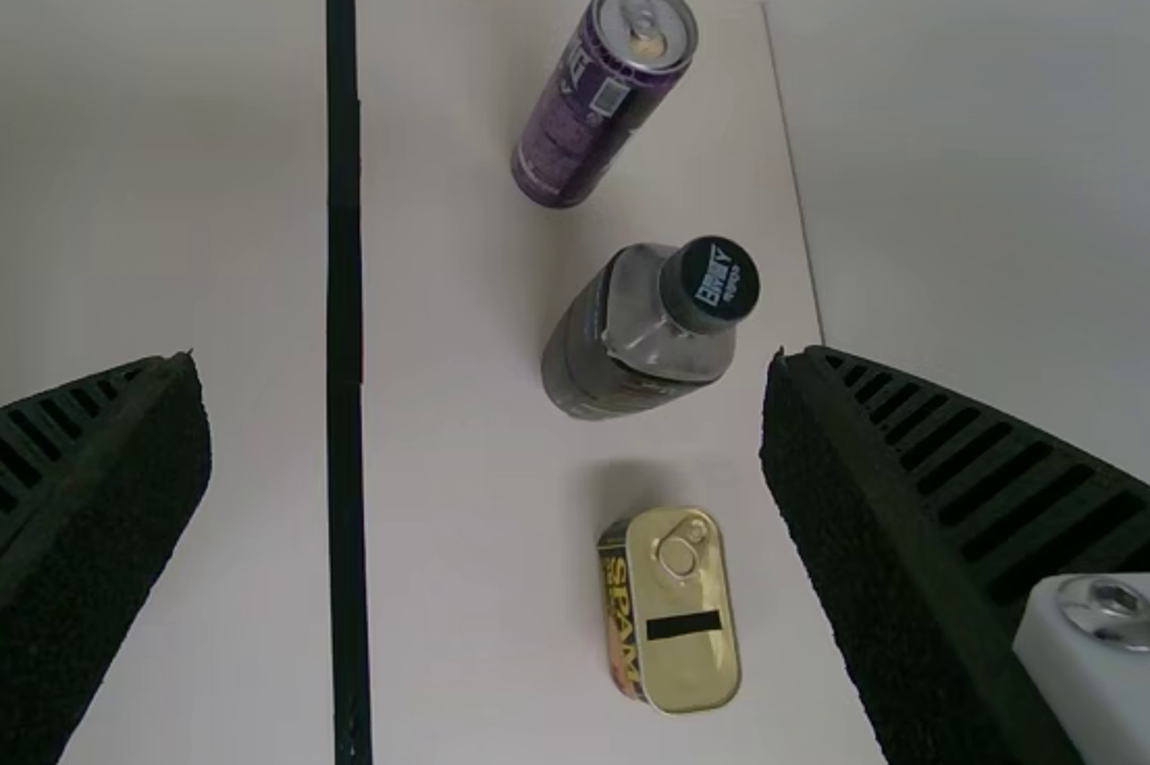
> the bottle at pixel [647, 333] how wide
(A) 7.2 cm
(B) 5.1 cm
A
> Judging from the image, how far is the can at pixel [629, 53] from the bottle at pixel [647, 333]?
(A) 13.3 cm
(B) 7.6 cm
A
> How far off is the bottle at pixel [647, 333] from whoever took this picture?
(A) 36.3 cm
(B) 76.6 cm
A
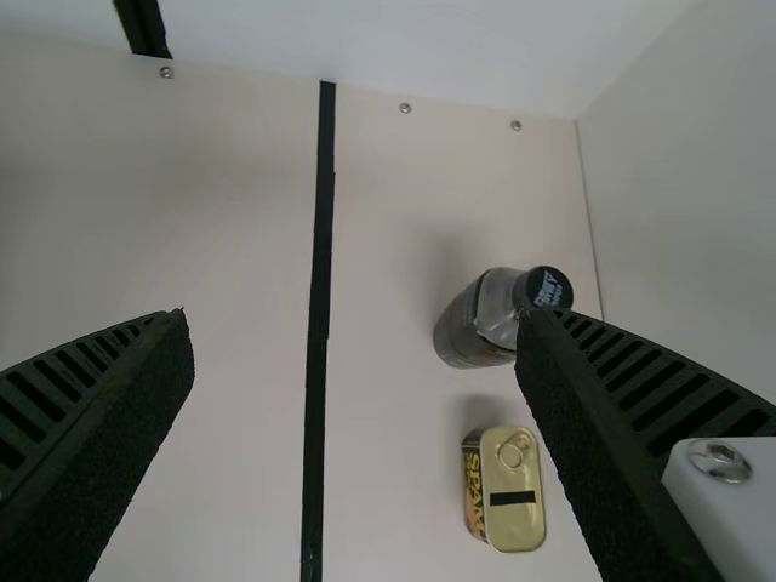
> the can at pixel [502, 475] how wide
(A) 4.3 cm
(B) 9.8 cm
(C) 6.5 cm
C
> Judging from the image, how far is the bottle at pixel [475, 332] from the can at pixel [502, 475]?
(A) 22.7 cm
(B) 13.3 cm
B
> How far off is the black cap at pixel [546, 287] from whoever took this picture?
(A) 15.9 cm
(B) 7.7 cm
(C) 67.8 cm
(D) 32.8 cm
D
